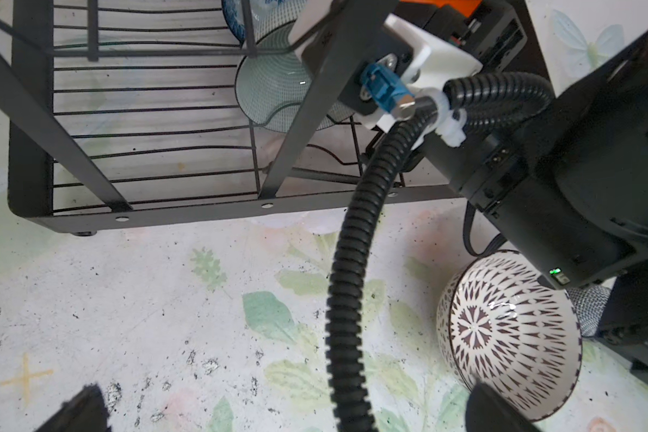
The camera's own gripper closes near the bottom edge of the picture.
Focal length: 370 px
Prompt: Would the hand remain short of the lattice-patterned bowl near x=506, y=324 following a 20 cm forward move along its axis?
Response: no

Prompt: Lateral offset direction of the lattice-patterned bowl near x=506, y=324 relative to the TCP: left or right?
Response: From what I can see, right.

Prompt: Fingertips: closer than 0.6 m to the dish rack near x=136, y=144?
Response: yes

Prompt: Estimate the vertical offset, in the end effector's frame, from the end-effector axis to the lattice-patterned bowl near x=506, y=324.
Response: Go 14.3 cm down.

